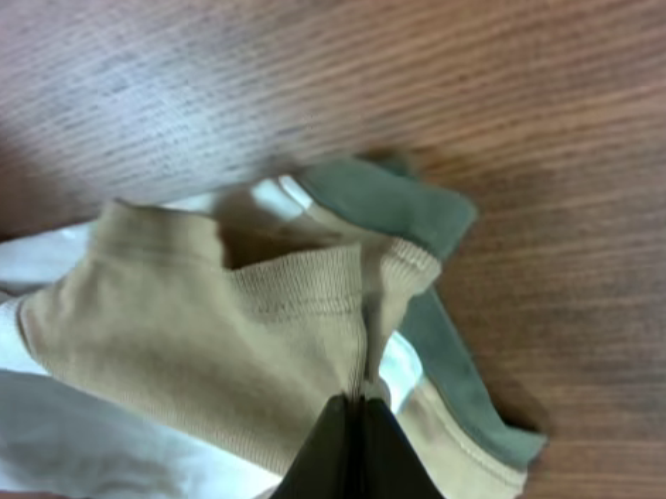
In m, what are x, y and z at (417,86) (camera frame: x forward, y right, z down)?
(0.117, 0.022, -0.042)

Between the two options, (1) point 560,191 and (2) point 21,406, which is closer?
(1) point 560,191

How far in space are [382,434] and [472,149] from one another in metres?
0.077

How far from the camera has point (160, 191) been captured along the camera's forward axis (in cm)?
15.4

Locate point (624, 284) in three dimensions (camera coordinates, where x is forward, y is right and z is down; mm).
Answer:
(116, 77, 9)

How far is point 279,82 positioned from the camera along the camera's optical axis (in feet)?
0.422

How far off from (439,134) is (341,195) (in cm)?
3.2

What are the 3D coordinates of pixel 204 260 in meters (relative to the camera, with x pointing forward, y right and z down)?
(0.145, -0.039, 0.003)

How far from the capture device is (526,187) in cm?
11.6

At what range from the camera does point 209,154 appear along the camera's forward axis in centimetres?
14.3

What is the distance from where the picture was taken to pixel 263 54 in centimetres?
12.7

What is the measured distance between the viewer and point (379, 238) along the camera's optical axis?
0.128 m

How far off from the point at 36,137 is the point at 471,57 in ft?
0.477

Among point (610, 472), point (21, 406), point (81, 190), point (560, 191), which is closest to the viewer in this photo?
point (560, 191)

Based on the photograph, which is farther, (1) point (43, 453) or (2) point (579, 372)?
(1) point (43, 453)

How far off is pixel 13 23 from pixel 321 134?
10.7 centimetres

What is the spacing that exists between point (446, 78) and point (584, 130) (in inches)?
1.43

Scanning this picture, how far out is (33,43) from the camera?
0.494 ft

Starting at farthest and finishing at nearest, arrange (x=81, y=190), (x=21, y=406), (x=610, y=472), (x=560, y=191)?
(x=21, y=406)
(x=81, y=190)
(x=610, y=472)
(x=560, y=191)

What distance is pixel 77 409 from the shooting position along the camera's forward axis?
19.9 cm

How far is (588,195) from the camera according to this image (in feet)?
0.367

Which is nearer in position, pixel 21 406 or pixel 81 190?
pixel 81 190

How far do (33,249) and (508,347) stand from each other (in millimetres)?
170
